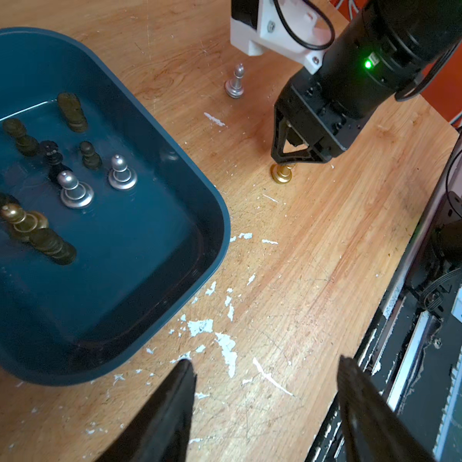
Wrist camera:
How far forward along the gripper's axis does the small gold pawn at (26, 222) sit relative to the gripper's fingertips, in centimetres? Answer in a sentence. Only counting the approach direction, the small gold pawn at (26, 222) is forward of the fingertip plane by 11.4 cm.
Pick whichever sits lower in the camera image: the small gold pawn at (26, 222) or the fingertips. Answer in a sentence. The fingertips are lower in the camera image.
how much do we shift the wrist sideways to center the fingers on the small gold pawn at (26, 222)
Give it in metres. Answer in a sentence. In the left-right direction, the small gold pawn at (26, 222) is displaced from the claw by 0.180 m left.
